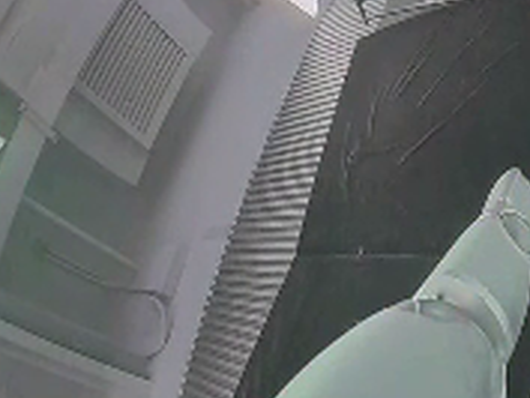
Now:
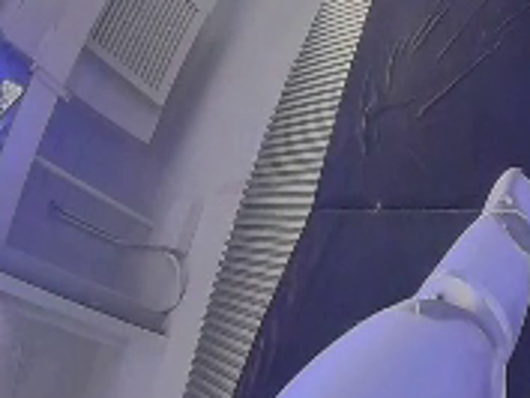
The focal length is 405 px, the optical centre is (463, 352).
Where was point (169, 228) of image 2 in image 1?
[154, 272]
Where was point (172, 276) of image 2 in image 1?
[157, 321]
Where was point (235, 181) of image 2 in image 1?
[220, 226]
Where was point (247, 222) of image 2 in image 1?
[231, 268]
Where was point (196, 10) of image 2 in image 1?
[184, 55]
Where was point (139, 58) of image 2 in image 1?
[127, 101]
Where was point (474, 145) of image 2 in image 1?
[454, 192]
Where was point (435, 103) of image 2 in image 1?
[416, 150]
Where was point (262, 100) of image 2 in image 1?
[247, 146]
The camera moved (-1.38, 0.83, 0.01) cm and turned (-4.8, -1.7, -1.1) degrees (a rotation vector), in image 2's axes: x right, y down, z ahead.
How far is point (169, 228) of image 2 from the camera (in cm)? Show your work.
Match in image 1: (154, 272)
Lens distortion: too large to triangulate
Depth by eye ≈ 157.0 cm
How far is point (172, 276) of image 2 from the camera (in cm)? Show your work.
Match in image 1: (157, 321)
Lens distortion: too large to triangulate
Depth by eye ≈ 157.1 cm
